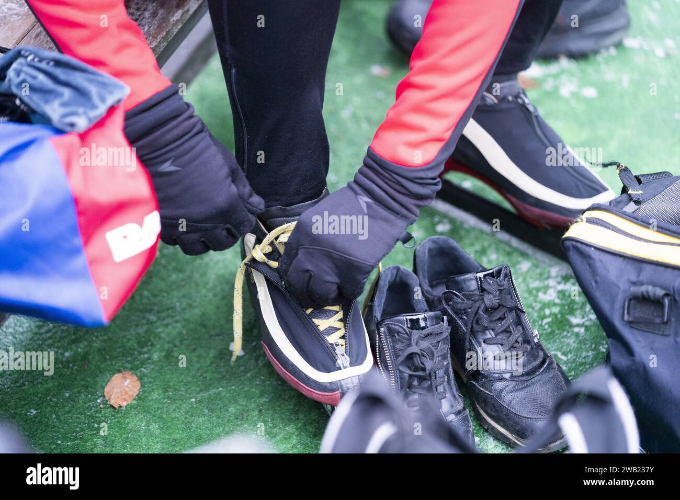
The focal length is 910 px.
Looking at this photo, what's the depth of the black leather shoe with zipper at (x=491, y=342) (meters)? 1.101
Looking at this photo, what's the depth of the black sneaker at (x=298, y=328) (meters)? 1.088
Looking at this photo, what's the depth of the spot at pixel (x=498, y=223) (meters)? 1.343
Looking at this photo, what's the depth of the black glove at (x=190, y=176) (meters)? 0.963
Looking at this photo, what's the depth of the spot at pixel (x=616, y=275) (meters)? 1.000
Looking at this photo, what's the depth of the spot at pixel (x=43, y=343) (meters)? 1.174
